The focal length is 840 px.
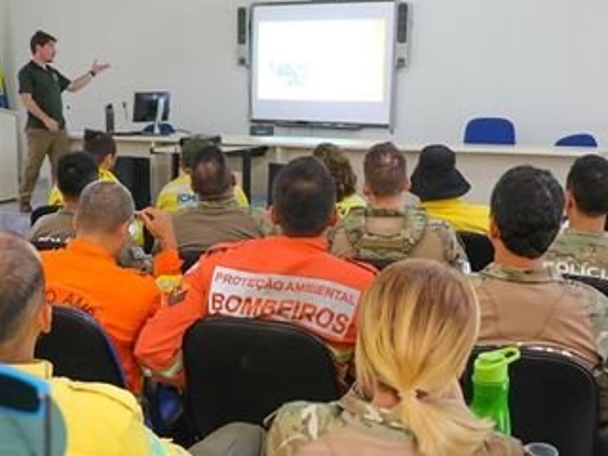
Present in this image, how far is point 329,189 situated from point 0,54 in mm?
10468

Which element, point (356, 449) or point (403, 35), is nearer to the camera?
point (356, 449)

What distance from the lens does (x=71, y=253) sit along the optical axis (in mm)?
2578

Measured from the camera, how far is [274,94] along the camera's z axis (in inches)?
392

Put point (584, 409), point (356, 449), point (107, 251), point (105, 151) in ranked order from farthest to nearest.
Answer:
point (105, 151)
point (107, 251)
point (584, 409)
point (356, 449)

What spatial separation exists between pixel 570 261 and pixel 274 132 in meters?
7.06

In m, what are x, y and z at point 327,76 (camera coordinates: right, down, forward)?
(0.25, -1.68, 9.57)

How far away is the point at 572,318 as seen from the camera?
2.16 meters

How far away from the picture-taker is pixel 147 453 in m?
1.45

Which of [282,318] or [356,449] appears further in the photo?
[282,318]

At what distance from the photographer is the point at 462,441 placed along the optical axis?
4.30 ft

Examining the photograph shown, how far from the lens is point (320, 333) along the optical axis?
2307mm

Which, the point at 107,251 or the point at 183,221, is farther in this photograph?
the point at 183,221

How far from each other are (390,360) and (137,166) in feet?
25.8

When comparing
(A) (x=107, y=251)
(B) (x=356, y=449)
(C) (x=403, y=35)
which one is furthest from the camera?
(C) (x=403, y=35)

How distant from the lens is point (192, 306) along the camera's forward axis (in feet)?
7.88

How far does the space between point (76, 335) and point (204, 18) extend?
859 cm

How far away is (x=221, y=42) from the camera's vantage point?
405 inches

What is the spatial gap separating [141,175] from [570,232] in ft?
21.3

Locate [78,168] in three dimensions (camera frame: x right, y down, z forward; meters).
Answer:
(-1.06, -0.28, 3.91)

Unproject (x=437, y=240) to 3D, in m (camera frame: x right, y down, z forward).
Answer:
(0.50, 0.05, 3.21)

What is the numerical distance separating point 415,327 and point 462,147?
676 cm

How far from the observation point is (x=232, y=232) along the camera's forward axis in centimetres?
374
